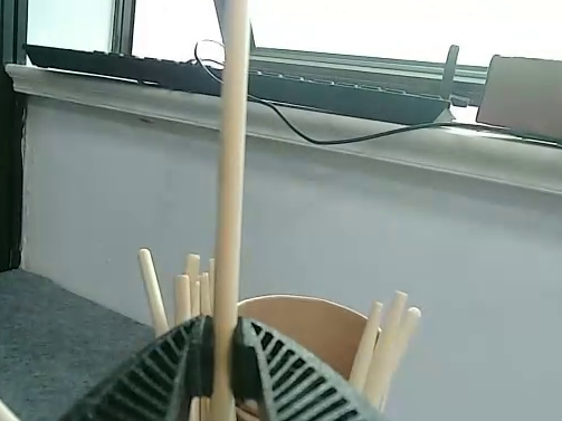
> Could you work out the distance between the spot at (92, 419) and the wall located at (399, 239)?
approximately 436 millimeters
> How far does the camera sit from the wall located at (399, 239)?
approximately 497 millimeters
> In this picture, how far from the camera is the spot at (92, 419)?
approximately 87 millimeters
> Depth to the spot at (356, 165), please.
approximately 509 millimeters
